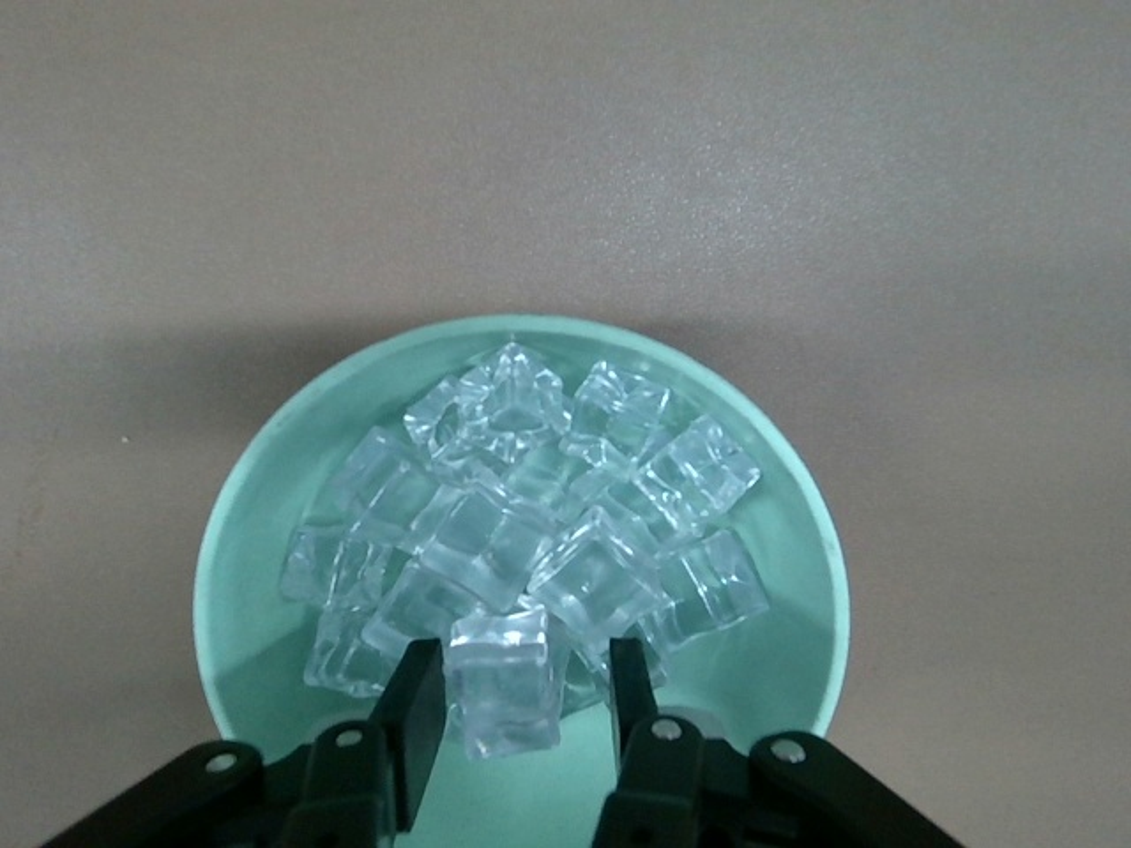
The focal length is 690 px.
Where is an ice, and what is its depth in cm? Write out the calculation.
Location: (709, 578)
Endpoints: (678, 550), (713, 629)
Size in the image = sqrt((713 - 678)^2 + (629 - 550)^2) = 86 px
Actual size ≈ 2.0 cm
Depth = focal length * actual size / size in the image = 690 * 2.0 / 86 = 16.0 cm
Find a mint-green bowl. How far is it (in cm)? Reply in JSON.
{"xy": [767, 675], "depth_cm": 15.5}
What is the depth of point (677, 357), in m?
0.131
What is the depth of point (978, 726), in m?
0.201
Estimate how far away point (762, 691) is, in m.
0.156
